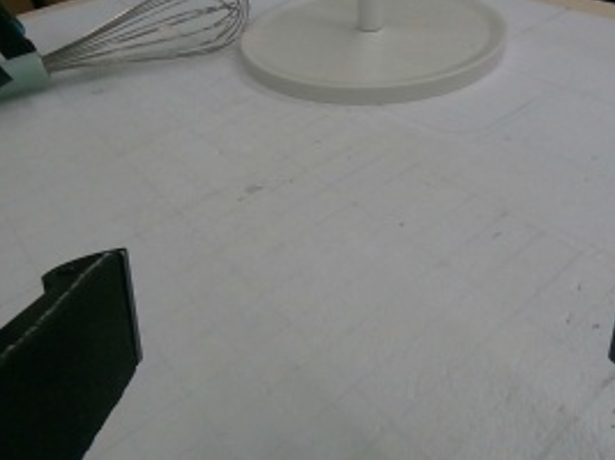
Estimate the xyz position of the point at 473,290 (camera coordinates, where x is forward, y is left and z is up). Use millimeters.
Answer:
(207, -69, -26)

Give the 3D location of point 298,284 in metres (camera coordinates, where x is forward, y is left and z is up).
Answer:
(0.219, 0.004, -0.024)

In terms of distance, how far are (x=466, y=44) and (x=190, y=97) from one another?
20.3 centimetres

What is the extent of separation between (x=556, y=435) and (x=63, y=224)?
0.809 feet

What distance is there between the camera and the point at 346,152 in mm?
291

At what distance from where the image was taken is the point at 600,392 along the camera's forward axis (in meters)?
0.168

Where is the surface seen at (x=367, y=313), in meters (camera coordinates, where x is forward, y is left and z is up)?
(0.203, -0.025, -0.034)

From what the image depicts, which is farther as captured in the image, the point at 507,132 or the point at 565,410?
the point at 507,132

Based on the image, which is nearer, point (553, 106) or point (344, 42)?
point (553, 106)

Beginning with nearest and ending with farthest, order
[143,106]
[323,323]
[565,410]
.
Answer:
[565,410]
[323,323]
[143,106]

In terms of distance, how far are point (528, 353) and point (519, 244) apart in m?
0.059

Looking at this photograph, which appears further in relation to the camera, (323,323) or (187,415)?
(323,323)

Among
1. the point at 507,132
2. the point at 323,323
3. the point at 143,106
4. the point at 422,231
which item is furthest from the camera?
the point at 143,106

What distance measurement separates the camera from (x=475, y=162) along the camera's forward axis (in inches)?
10.76

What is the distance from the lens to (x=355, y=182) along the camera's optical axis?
0.884 feet

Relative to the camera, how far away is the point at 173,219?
0.261 meters

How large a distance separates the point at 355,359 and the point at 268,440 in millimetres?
44

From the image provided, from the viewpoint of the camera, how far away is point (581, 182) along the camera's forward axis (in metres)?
0.252

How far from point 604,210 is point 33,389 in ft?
0.816

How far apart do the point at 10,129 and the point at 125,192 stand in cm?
13.2

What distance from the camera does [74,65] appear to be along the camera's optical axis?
1.337 feet

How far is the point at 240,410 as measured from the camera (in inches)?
6.96

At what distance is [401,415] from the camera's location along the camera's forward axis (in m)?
0.169
